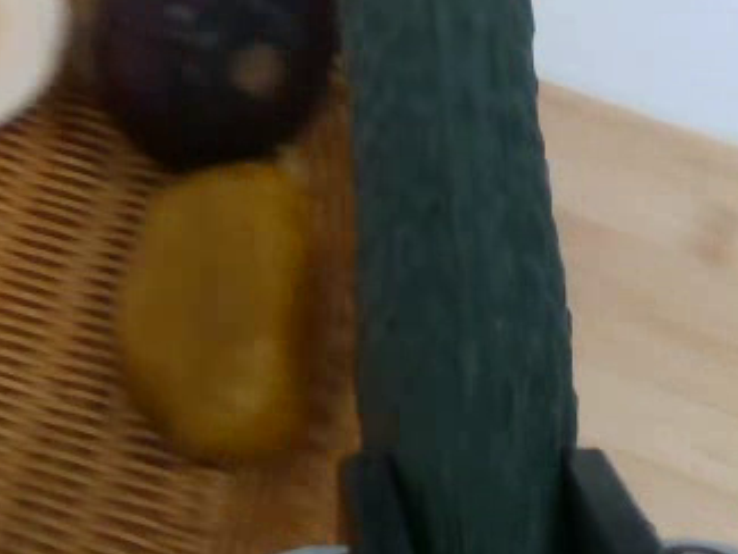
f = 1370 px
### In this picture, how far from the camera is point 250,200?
15.8 inches.

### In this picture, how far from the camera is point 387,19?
8.3 inches.

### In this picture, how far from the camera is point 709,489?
16.9 inches.

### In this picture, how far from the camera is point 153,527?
16.1 inches.

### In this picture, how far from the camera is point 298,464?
16.0 inches.

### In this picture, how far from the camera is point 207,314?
15.1 inches.

